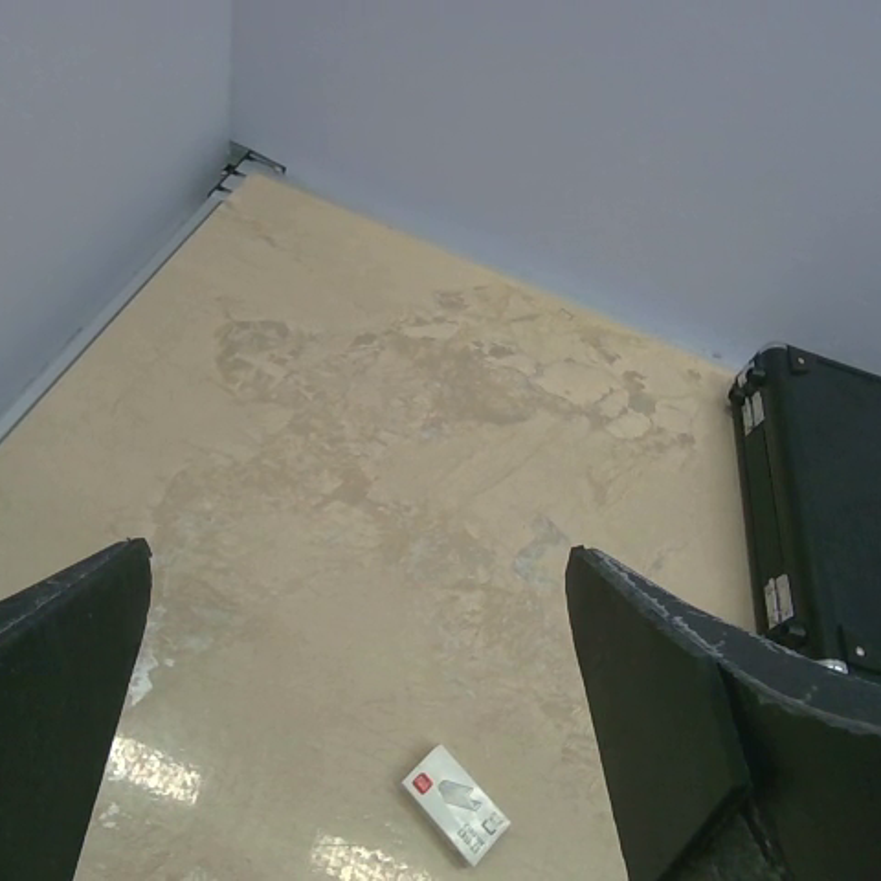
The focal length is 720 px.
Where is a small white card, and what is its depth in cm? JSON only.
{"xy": [452, 799], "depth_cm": 37.0}
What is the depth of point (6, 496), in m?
0.428
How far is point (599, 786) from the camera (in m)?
0.408
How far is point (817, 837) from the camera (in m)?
0.064
